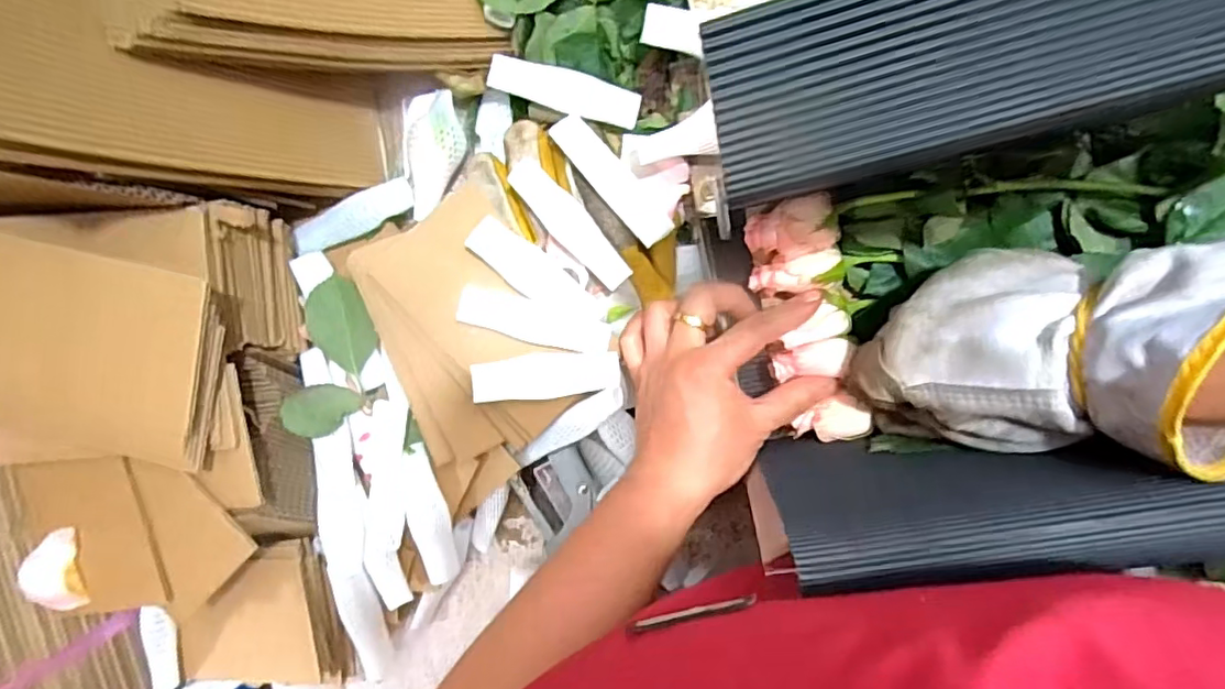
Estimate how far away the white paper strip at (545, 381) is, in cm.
38.1
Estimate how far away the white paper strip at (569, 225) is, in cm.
38.0
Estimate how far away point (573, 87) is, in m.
0.377
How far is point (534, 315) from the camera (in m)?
0.385
